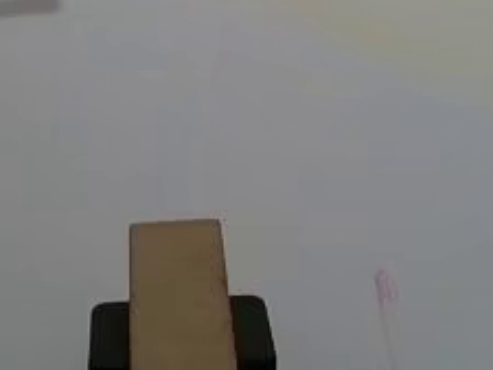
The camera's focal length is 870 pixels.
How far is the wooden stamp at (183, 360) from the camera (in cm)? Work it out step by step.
Actual size ≈ 1.8 cm
Edge pixels: (129, 364), (238, 358)
Apparent size = √((238 - 129)² + (364 - 358)²) = 109 px
Depth = focal length · actual size / apparent size = 870 · 1.8 / 109 = 14.4 cm
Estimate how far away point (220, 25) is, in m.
0.26
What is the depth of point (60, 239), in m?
0.20
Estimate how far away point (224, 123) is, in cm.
23.1
